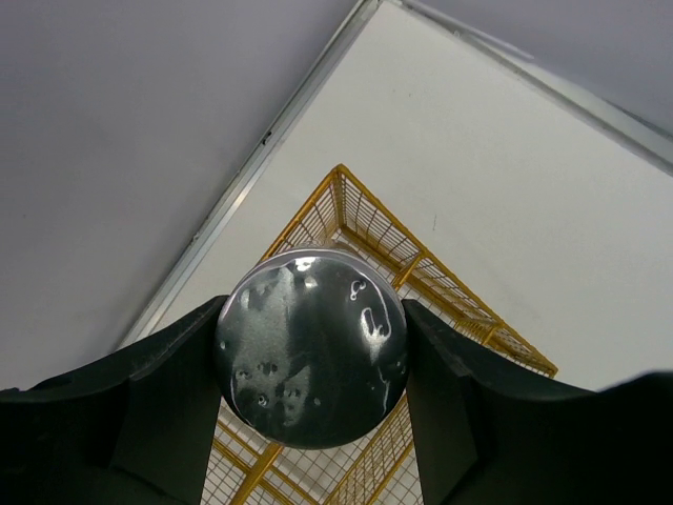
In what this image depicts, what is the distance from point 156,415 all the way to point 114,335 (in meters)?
0.457

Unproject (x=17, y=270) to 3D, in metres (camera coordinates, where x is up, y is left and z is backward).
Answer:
(-0.008, 0.226, -0.292)

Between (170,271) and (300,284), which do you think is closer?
(300,284)

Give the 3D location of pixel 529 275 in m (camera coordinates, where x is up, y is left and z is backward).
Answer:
(-0.017, -0.217, -0.450)

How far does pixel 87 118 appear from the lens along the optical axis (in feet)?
0.867

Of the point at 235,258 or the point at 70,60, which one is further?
the point at 235,258

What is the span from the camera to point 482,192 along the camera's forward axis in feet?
1.511

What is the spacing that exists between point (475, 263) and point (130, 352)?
415 millimetres

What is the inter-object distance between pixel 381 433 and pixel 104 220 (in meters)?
0.332

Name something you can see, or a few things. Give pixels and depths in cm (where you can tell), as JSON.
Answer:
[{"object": "silver cap", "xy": [312, 358], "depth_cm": 11.3}, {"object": "gold wire rack", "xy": [442, 289]}]

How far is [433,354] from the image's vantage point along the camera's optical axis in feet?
0.325

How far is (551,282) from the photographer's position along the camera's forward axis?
0.448m

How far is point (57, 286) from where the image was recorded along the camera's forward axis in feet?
1.122

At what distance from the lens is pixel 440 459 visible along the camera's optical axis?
0.094m

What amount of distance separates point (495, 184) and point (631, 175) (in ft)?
0.499

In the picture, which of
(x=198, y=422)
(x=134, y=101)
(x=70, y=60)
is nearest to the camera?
(x=198, y=422)

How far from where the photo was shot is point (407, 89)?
18.73 inches

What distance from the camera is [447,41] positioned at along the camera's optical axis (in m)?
0.482
